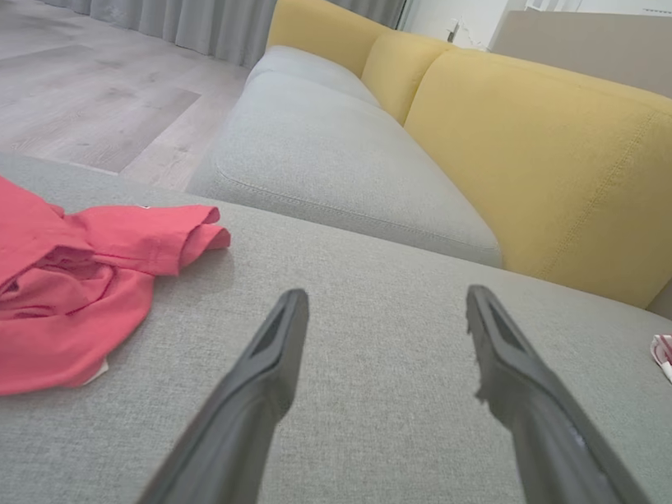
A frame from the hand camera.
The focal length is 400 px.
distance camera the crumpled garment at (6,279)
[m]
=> 0.207
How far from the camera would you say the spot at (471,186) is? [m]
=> 0.981
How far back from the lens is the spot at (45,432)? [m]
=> 0.189
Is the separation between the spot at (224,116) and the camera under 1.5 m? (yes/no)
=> No
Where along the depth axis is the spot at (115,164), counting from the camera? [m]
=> 1.265
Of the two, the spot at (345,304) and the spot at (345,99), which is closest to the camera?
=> spot at (345,304)
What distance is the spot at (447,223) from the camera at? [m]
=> 0.705
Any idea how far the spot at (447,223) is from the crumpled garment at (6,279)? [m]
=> 0.617
